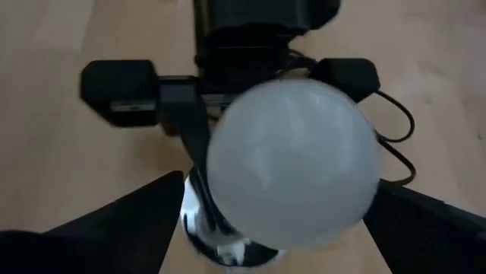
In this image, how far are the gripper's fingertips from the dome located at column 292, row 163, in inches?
It measures 1.3 in.
